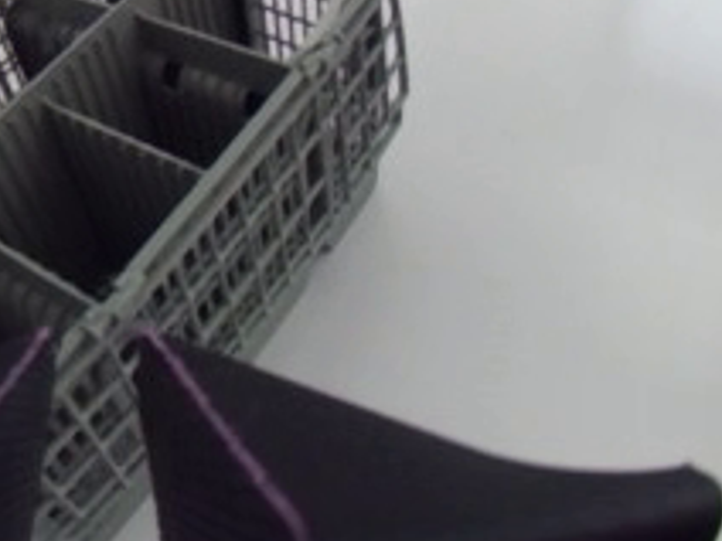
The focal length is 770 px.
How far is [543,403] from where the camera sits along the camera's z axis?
0.297m

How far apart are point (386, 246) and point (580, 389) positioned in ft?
0.340

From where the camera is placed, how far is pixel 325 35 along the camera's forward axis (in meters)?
0.246

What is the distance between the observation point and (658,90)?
0.390 metres

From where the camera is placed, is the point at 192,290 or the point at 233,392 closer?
the point at 233,392

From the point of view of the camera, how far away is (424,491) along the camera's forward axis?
5.5 centimetres

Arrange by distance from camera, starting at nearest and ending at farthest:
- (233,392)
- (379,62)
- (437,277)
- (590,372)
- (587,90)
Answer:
(233,392) < (379,62) < (590,372) < (437,277) < (587,90)

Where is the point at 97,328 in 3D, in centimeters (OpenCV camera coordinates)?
(-6.7, 1.6, 19.0)

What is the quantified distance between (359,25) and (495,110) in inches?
5.61

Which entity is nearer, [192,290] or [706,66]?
[192,290]

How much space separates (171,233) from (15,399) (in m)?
0.129

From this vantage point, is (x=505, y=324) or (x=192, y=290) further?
(x=505, y=324)

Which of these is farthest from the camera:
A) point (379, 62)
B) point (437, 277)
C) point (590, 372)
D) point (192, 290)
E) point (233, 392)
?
point (437, 277)

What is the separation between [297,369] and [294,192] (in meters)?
0.078

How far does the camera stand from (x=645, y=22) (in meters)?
0.420

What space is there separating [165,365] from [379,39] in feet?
0.682

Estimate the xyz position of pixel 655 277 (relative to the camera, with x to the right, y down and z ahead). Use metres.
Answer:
(0.133, 0.006, 0.328)

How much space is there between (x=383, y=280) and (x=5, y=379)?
0.841 ft

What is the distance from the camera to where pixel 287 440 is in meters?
0.065

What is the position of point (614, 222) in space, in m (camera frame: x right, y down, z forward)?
(0.119, -0.018, 0.344)

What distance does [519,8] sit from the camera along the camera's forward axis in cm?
42.5

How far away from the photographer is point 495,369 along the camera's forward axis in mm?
304

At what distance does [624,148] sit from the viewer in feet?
1.206
